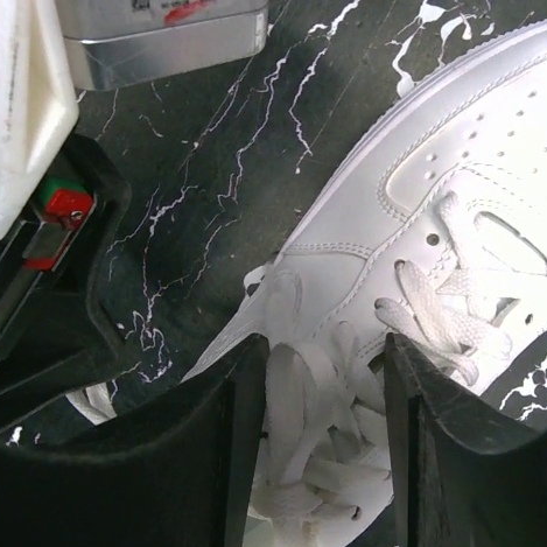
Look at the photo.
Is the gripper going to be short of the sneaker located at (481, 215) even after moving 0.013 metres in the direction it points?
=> Yes.
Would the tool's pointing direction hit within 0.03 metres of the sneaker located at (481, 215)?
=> No.
